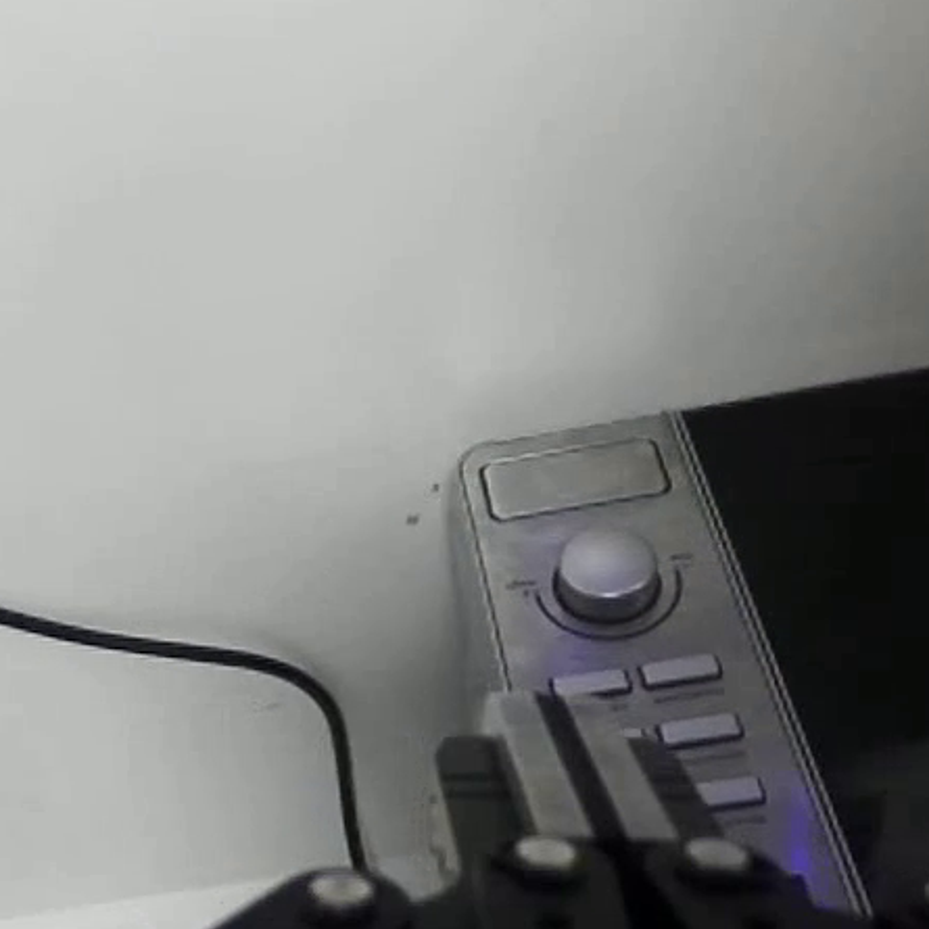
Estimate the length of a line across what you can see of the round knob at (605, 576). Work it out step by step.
Actual size ≈ 3.1 cm
Endpoints: (556, 576), (660, 576)
Size in pixels = 660 - 556 = 104 px
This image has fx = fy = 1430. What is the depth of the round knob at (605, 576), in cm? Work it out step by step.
Distance from the camera = focal length × actual size / size in pixels = 1430 × 3.1 / 104 = 42.6 cm
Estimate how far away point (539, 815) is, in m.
0.134
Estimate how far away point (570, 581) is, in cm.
43.9
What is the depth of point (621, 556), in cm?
44.1
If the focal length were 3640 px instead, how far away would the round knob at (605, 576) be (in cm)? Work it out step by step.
Distance from the camera = focal length × actual size / size in pixels = 3640 × 3.1 / 104 = 108.5 cm
